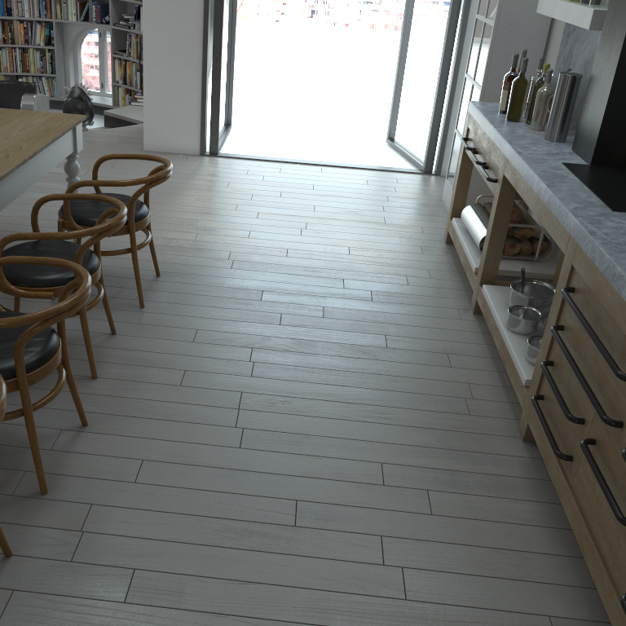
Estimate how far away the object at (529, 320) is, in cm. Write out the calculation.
Endpoints: (507, 319), (546, 319)
Physical span ≈ 18.5 cm
Span in pixels = 546 − 507 = 39 px
Focal length ≈ 720 px
Distance = focal length × physical span ÷ span in pixels = 720 × 18.5 ÷ 39 = 341.5 cm
